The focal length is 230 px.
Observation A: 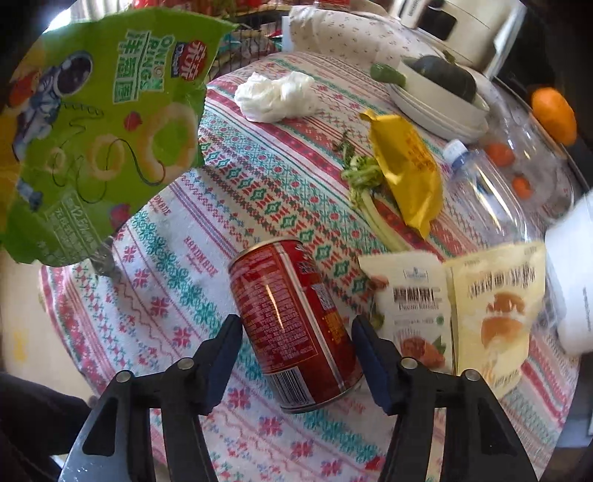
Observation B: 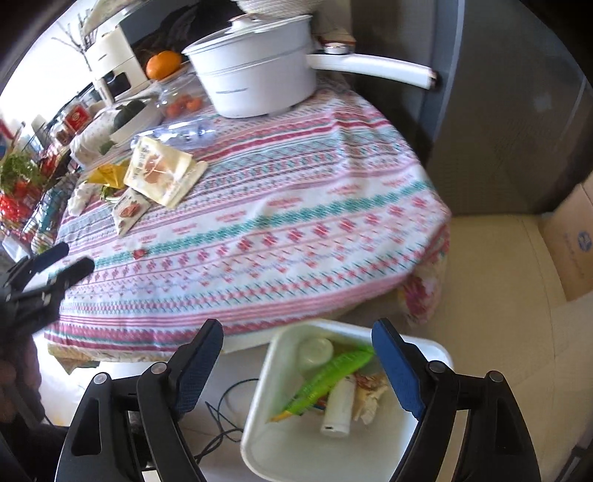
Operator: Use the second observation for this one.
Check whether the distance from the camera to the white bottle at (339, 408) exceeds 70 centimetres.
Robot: nope
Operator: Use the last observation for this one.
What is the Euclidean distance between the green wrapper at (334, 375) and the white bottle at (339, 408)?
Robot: 11.7 centimetres
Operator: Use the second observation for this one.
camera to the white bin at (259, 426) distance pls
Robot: 22.6 centimetres
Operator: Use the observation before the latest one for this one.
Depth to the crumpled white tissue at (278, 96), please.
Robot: 18.6 centimetres
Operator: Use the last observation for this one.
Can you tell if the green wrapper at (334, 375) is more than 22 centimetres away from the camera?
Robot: yep
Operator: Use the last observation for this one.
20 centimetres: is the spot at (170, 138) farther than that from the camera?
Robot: yep
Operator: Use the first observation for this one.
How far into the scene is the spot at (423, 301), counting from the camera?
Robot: 13.7 centimetres
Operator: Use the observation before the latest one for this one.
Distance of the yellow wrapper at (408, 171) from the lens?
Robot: 14.8 centimetres
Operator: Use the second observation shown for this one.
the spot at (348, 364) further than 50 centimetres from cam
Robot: nope
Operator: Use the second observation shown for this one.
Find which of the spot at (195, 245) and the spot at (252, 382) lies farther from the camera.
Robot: the spot at (252, 382)
